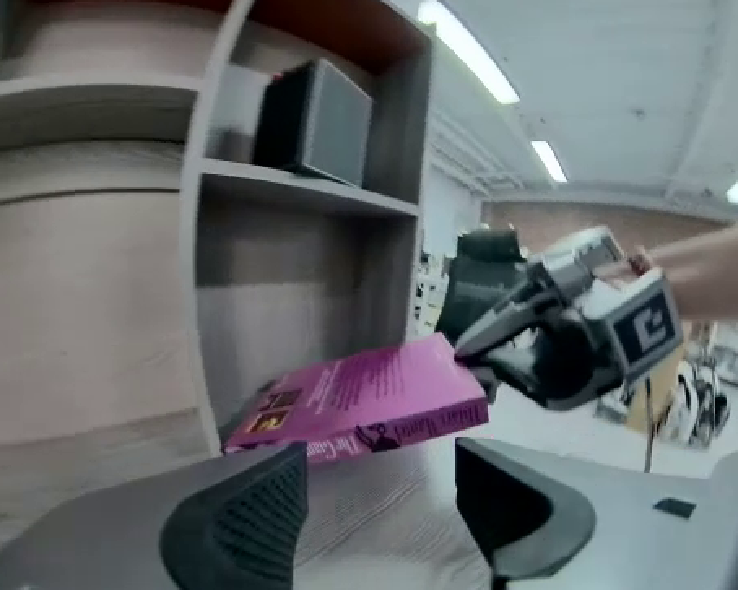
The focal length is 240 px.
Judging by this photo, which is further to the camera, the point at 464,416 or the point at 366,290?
the point at 366,290

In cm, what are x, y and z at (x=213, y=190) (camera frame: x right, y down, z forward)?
(-16.4, -11.3, 23.3)

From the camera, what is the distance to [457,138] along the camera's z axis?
311.1cm

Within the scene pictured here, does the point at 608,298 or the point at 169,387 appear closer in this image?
the point at 608,298

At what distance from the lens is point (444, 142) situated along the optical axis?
3.264 metres

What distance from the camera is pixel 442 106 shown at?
245.7 cm

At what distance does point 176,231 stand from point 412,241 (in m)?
0.299

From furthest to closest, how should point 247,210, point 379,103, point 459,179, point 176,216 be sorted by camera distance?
1. point 459,179
2. point 379,103
3. point 247,210
4. point 176,216

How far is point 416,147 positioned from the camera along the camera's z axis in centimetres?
31.2

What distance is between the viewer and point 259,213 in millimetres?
316

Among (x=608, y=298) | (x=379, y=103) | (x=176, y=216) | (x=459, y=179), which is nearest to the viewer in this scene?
(x=608, y=298)

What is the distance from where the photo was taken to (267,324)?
34.5 cm

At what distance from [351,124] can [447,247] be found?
455.4 centimetres

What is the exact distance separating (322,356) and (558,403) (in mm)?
349

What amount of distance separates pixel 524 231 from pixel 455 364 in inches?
215.28

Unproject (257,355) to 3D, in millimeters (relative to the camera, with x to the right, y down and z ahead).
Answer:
(-165, 86, 339)

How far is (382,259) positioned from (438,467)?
28.8cm

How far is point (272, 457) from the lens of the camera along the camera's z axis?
65 millimetres

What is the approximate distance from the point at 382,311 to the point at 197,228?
276mm

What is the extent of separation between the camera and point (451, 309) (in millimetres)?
1332

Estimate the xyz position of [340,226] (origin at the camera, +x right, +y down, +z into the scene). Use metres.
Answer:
(-0.046, -0.111, 0.396)

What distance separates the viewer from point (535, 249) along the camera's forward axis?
4.350m

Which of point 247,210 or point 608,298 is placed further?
point 247,210
